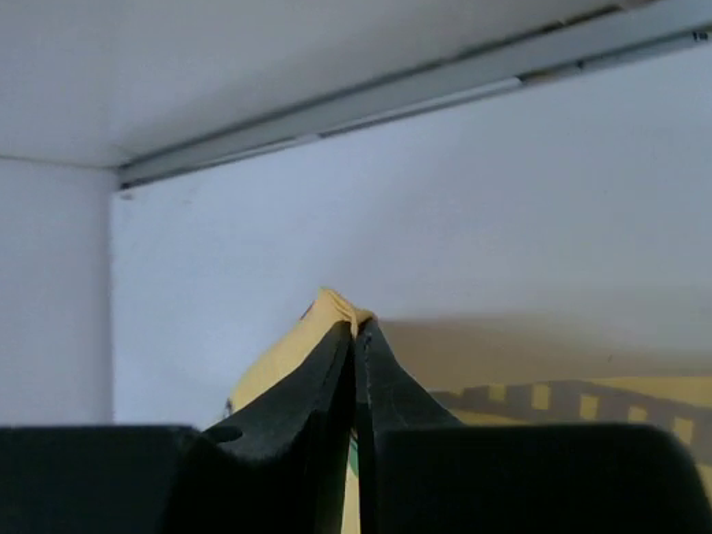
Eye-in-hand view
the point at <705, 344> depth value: 10.1 in
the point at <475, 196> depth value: 13.7 in
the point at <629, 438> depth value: 1.3 in
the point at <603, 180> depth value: 11.4 in
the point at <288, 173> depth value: 18.9 in
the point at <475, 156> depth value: 13.6 in
